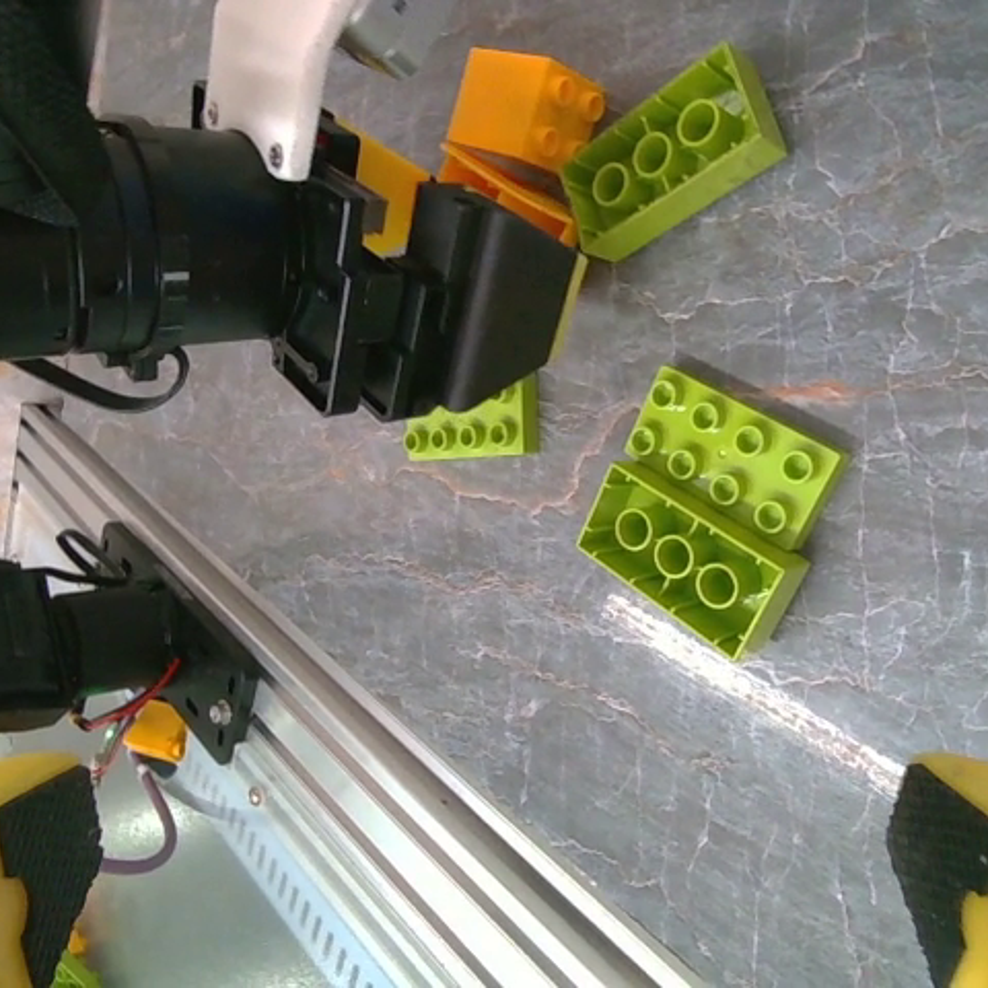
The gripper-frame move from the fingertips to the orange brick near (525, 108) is 1.1 centimetres to the right, 6.9 centimetres up and 22.2 centimetres forward.
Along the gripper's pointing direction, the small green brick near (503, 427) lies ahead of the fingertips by 20.8 centimetres.
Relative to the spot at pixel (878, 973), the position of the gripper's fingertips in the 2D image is higher.
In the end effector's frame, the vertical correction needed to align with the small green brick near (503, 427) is 3.8 centimetres down.
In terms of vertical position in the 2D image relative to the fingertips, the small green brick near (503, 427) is further up.
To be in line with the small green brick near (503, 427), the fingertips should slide 0.4 centimetres to the right.
